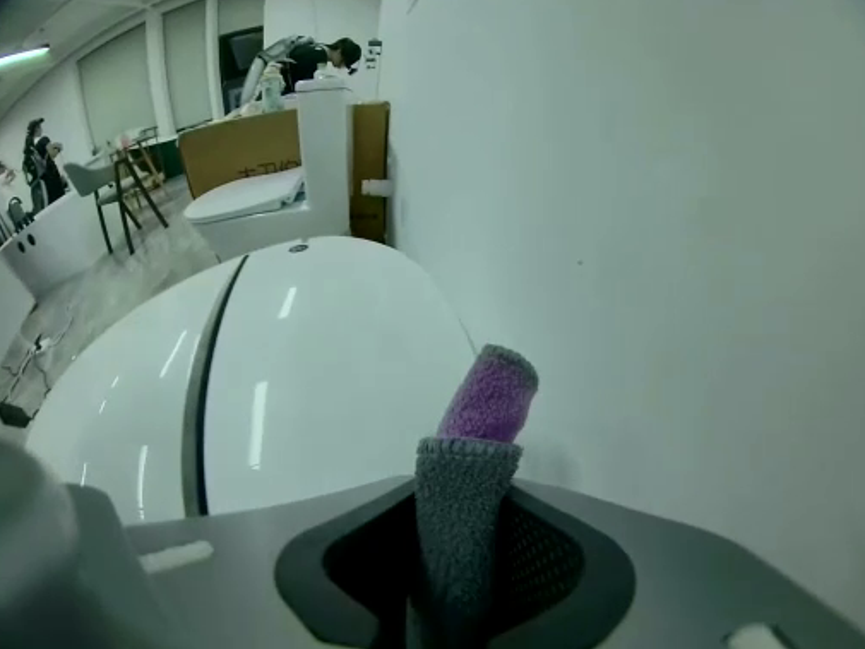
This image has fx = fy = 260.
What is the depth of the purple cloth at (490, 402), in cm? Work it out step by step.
True size ≈ 2.7 cm
Edges: (460, 387), (524, 419)
Apparent size = sqrt((524 - 460)^2 + (419 - 387)^2) = 72 px
Depth = focal length * true size / apparent size = 260 * 2.7 / 72 = 9.8 cm
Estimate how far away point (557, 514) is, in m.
0.068
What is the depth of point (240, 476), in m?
0.129
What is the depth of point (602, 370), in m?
0.108
